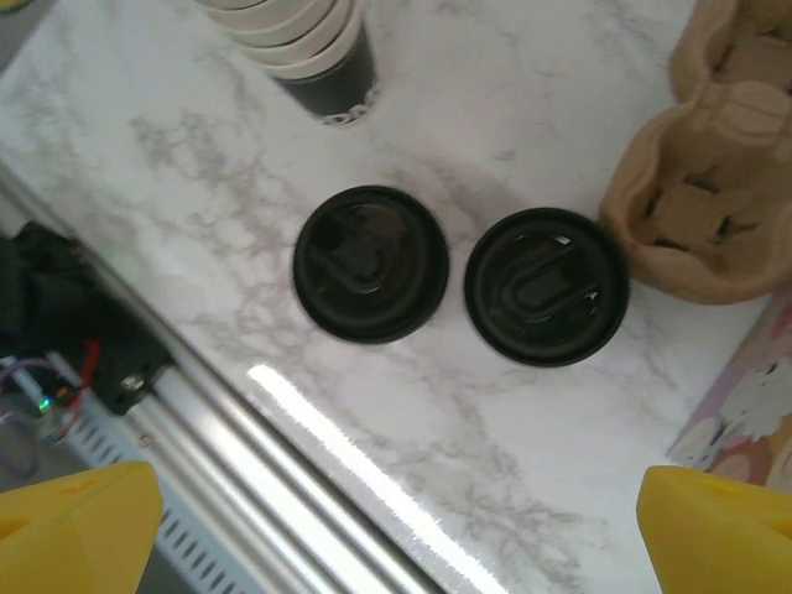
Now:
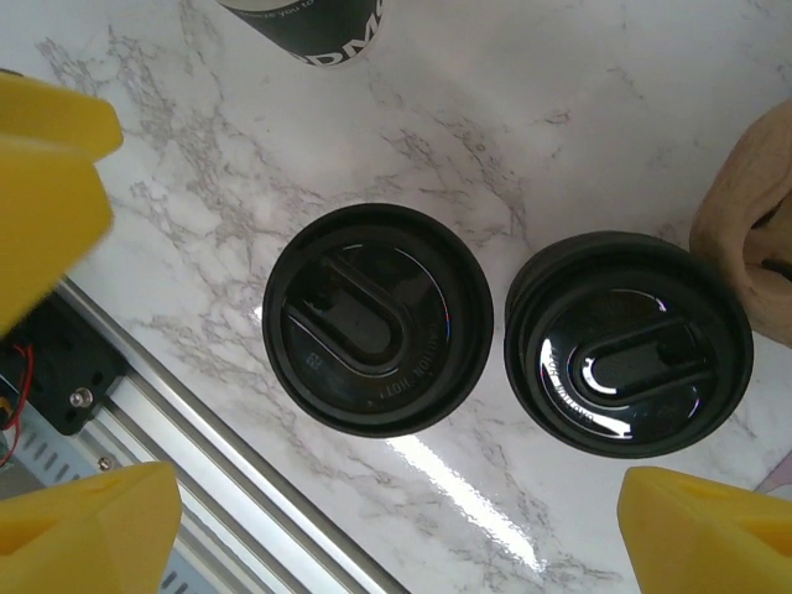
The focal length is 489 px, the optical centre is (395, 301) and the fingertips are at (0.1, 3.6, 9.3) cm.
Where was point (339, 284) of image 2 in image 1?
[344, 231]
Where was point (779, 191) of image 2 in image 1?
[642, 179]
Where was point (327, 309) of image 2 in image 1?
[336, 248]
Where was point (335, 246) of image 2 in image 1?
[342, 206]
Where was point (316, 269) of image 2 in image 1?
[330, 222]
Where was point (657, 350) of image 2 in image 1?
[560, 273]
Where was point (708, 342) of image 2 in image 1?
[591, 261]
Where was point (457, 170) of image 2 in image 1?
[434, 194]
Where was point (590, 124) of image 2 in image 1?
[529, 159]
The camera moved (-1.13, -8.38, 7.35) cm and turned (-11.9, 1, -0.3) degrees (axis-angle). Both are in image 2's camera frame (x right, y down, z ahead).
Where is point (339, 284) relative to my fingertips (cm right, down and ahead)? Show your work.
Match in image 1: (344, 231)
Lens distortion: small
Corrected for the turn = (344, 231) rotated by (11.9, -1, 0.3) degrees = (333, 122)
Parallax in y = 122 - 284 = -162 px
Pixels from centre = 122 - 301 = -179 px
Depth = (focal length · move down - pixels from centre · move ahead) / parallax = (489 · (-8.38) - (-179) · 7.35) / (-162) = (-4097.82 - (-1315.65)) / (-162) = -2782.17 / (-162) = 17.2 cm
Right of the camera = (x - centre x) · depth / focal length = (339 - 395) · 17.2 / 489 = -2.0 cm
Down from the camera = (y - centre y) · depth / focal length = (284 - 301) · 17.2 / 489 = -0.6 cm
From the fingertips = (right, down, depth) - fingertips = (-2.0, -0.6, 17.2) - (0.1, 3.6, 9.3) = (-2.1, -4.2, 7.9) cm
Is that point where the fingertips would close? no
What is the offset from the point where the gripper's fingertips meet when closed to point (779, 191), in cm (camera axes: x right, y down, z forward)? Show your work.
Match in image 1: (642, 179)
Lens distortion: small
Corrected for the turn = (642, 179) rotated by (11.9, -1, 0.3) degrees = (651, 67)
Parallax in x = 651 - 779 = -128 px
Pixels from centre = 651 - 395 = 256 px
Depth = (focal length · move right - pixels from centre · move ahead) / parallax = (489 · (-1.13) - 256 · 7.35) / (-128) = (-552.57 - 1881.6) / (-128) = -2434.17 / (-128) = 19.0 cm
Right of the camera ≈ 15.1 cm
Down from the camera ≈ -4.3 cm
From the fingertips = (right, down, depth) - fingertips = (15.1, -4.3, 19.0) - (0.1, 3.6, 9.3) = (15.0, -7.9, 9.7) cm
Is that point where the fingertips would close? no
